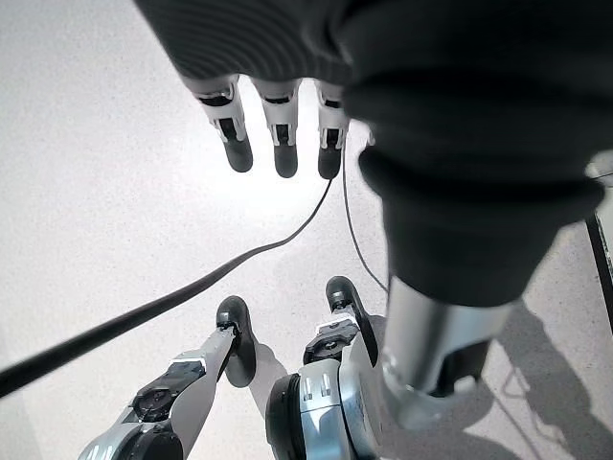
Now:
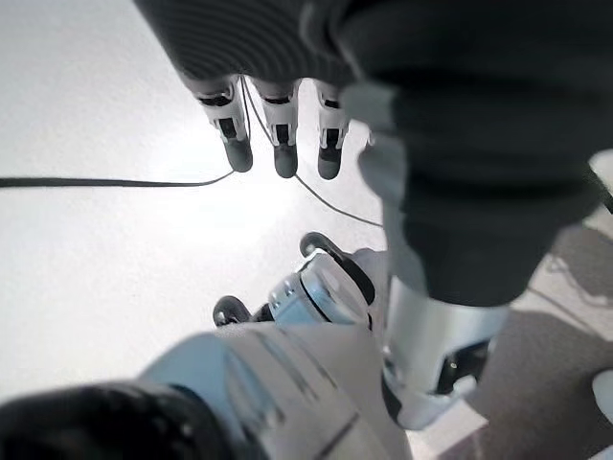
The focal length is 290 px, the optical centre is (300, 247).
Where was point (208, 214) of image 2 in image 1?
[256, 215]
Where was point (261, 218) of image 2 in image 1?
[303, 242]
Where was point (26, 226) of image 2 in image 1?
[83, 146]
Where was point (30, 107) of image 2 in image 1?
[136, 39]
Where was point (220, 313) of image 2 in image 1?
[224, 314]
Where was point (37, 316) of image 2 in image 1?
[55, 231]
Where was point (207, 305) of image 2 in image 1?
[215, 297]
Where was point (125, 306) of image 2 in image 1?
[140, 261]
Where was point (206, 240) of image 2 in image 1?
[243, 237]
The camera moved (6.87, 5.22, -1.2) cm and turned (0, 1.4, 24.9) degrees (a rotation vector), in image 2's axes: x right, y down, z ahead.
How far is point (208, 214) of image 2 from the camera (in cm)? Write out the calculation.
Same point in image 1: (256, 215)
Lens distortion: small
Corrected for the turn = (256, 215) rotated by (0, -1.4, -24.9) degrees = (239, 238)
Disparity in x = 239 - 208 = 31 px
Pixels from centre = 239 - 300 = -61 px
Depth = (focal length · move right - pixels from centre · move ahead) / disparity = (290 · 6.87 - (-61) · (-1.2)) / 31 = (1992.3 - 73.2) / 31 = 1919.1 / 31 = 61.9 cm
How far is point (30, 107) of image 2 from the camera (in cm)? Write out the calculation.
Same point in image 1: (136, 39)
Lens distortion: too large to triangulate
Depth by eye ≈ 68.6 cm
